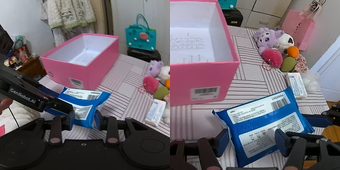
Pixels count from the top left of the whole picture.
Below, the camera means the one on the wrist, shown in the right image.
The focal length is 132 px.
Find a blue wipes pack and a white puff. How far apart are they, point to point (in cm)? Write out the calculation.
Blue wipes pack: pixel (261, 126), depth ≈ 16.7 cm
White puff: pixel (310, 78), depth ≈ 36.8 cm
Offset across the image ≈ 19.4 cm
Depth offset = 36.8 − 16.7 = 20.1 cm
Distance = √(offset across the image² + depth offset²) = √(19.4² + 20.1²) = 27.9 cm
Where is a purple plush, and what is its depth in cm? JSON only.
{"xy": [266, 37], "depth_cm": 38.4}
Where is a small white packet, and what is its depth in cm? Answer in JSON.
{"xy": [296, 84], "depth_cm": 34.6}
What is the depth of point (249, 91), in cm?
30.5
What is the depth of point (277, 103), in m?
0.187
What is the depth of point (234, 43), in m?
0.385
